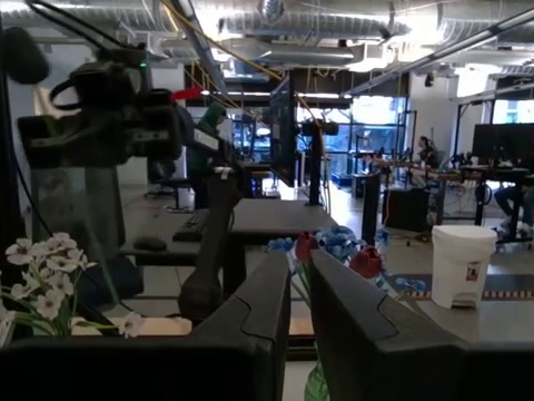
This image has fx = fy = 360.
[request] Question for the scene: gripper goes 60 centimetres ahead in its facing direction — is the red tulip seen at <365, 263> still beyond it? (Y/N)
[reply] N.
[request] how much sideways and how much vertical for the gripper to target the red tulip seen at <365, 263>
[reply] 11.0 centimetres to the right, 16.9 centimetres down.
